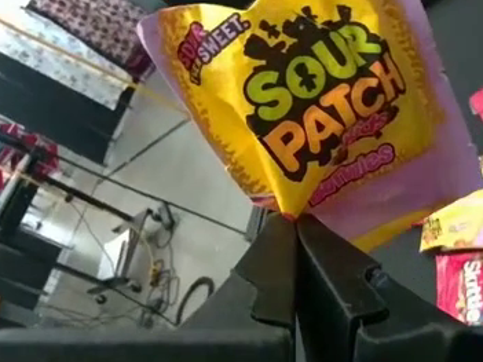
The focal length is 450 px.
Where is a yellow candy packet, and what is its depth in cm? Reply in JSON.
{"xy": [304, 75], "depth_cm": 10.2}
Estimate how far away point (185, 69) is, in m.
0.104
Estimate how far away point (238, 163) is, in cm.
10.6
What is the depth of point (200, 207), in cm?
277.5
